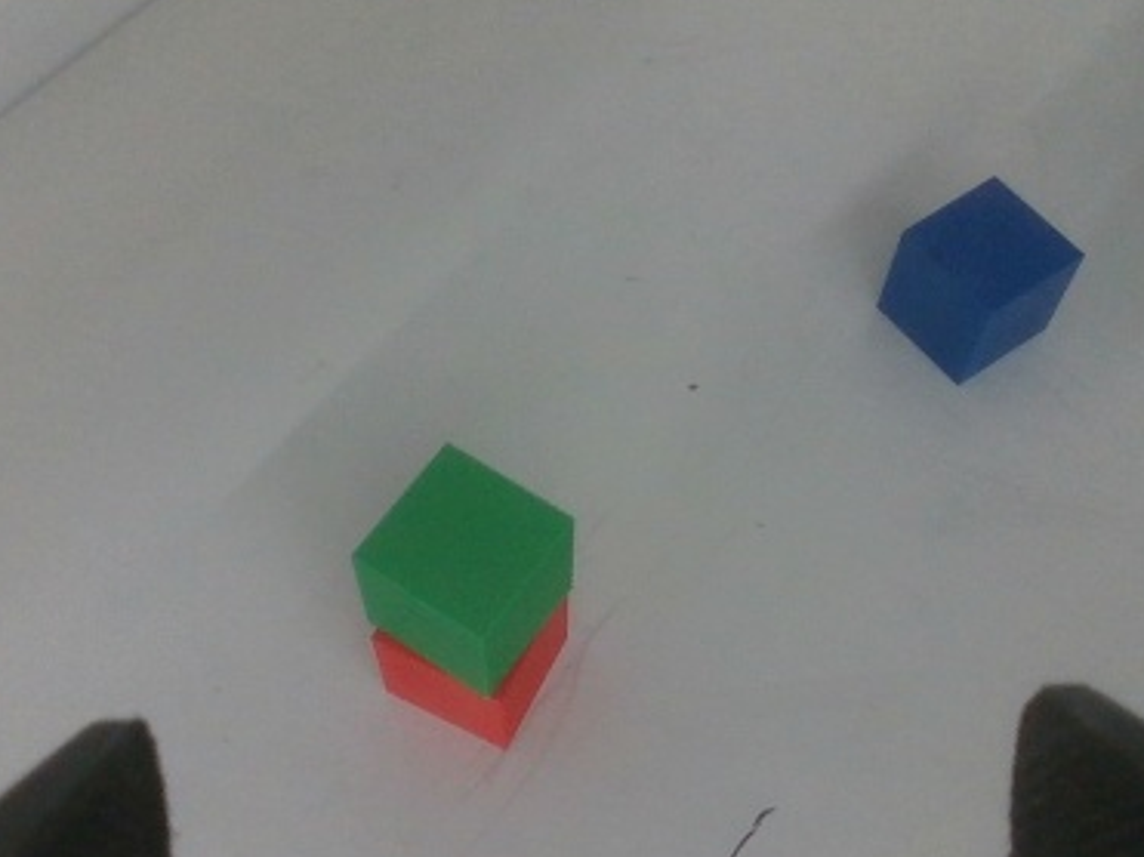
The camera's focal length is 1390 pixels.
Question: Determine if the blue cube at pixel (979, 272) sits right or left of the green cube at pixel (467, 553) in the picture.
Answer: right

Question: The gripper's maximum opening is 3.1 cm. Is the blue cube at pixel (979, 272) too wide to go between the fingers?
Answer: yep

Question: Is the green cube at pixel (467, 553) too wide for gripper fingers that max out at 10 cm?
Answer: nope

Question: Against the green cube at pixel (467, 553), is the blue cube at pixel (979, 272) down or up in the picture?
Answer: up

